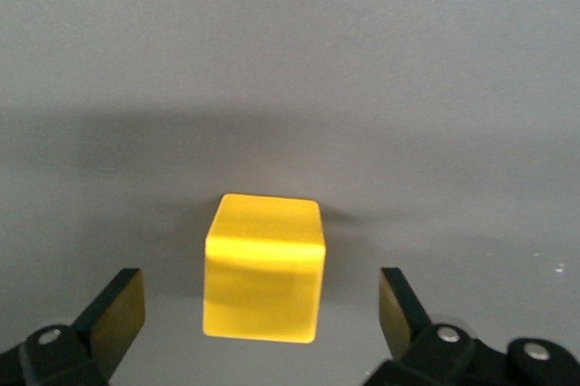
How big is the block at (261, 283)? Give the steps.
Actual span ≈ 6.5 cm
Edges: (257, 339), (269, 197)
Span in pixels = √((269 − 257)² + (339 − 197)²) = 143 px
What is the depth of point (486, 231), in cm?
21.6
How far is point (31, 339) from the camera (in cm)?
10.4
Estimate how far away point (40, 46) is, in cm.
19.3
